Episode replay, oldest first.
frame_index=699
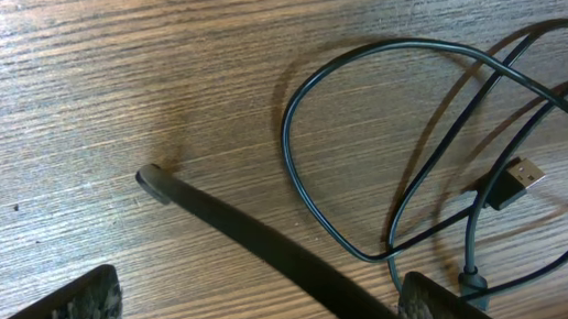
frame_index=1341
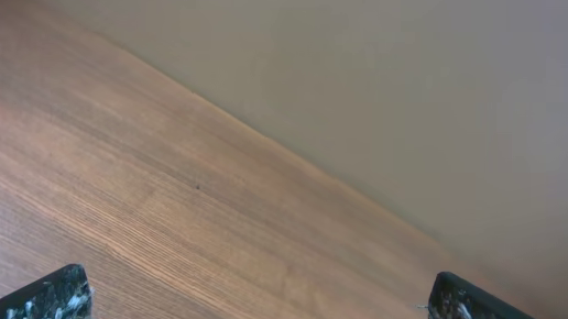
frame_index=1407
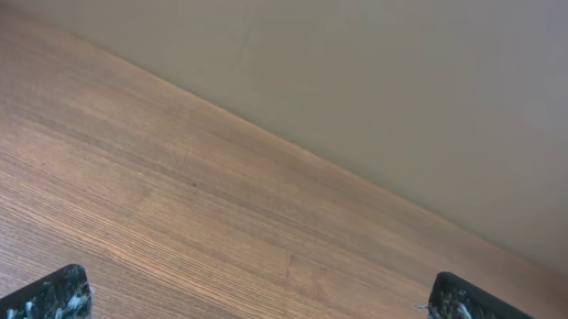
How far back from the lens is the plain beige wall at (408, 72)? ~58.7 cm.
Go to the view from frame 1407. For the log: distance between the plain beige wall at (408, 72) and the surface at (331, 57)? ~12.7 cm.
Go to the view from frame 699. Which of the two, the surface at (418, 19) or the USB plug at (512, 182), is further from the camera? The USB plug at (512, 182).
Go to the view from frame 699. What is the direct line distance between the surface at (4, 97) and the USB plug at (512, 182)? ~21.7 cm.
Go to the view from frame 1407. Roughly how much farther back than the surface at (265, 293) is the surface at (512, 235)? ~39.5 cm.
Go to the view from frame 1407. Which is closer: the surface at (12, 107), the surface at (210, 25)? The surface at (12, 107).
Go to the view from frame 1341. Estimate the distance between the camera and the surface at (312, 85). ~60.3 cm.
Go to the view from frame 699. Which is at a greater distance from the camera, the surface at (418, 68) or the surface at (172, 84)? The surface at (418, 68).
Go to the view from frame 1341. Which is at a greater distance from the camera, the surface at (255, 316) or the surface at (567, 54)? The surface at (567, 54).
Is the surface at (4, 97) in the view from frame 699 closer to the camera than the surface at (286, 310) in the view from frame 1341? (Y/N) Y.
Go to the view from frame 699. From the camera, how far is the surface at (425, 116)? ~15.9 cm.
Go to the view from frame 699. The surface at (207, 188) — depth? ~14.5 cm.
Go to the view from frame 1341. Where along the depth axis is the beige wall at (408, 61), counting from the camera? ~57.3 cm.
